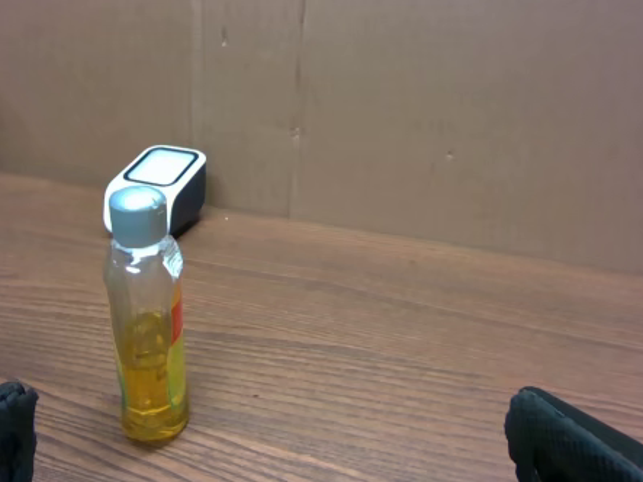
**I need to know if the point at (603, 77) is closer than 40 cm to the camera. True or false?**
false

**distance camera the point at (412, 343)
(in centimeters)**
42.9 cm

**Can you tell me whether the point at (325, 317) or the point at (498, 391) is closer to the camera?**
the point at (498, 391)

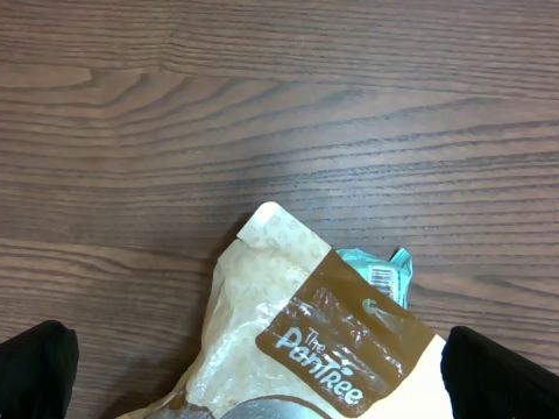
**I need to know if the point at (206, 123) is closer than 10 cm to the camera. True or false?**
false

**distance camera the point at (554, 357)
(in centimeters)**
25.8 cm

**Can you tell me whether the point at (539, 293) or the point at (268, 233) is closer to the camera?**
the point at (268, 233)

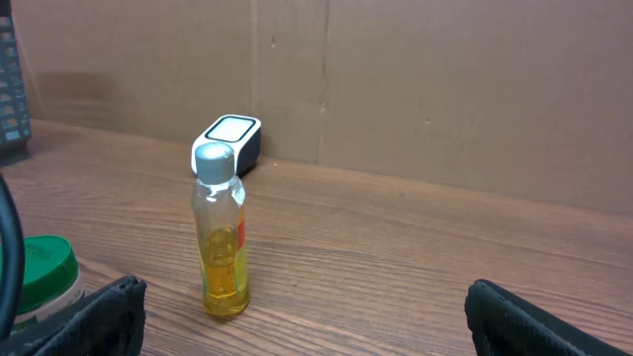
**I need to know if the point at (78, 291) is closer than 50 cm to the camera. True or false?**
true

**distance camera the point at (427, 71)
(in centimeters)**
54.0 cm

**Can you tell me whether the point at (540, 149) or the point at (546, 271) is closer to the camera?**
the point at (546, 271)

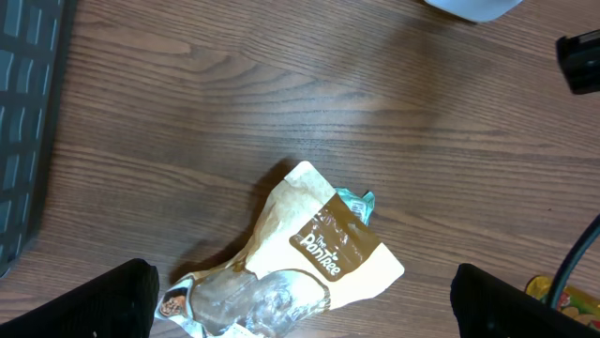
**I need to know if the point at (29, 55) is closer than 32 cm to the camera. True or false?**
true

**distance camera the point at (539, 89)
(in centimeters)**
36.4 cm

